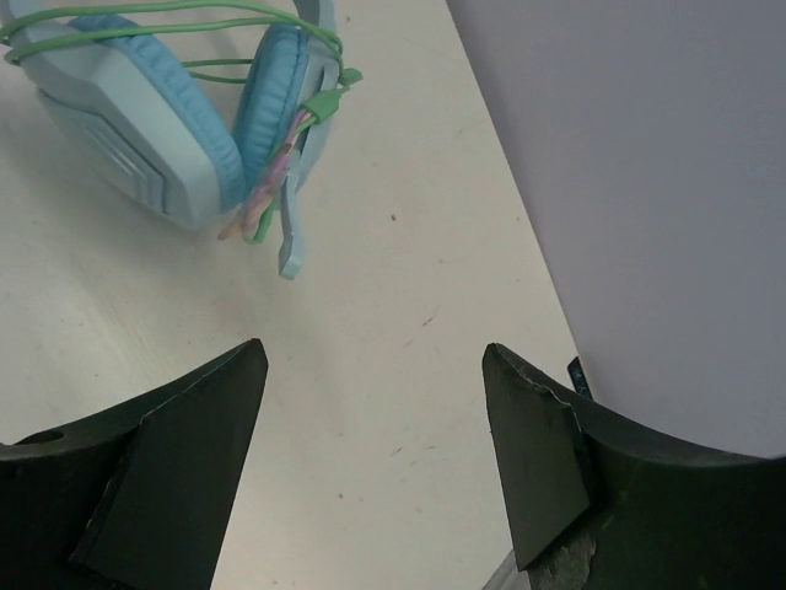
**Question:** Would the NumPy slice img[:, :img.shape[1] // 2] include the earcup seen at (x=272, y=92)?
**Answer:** yes

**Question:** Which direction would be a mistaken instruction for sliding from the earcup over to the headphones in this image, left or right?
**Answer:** right

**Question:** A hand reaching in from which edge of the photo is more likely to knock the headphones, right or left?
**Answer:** left

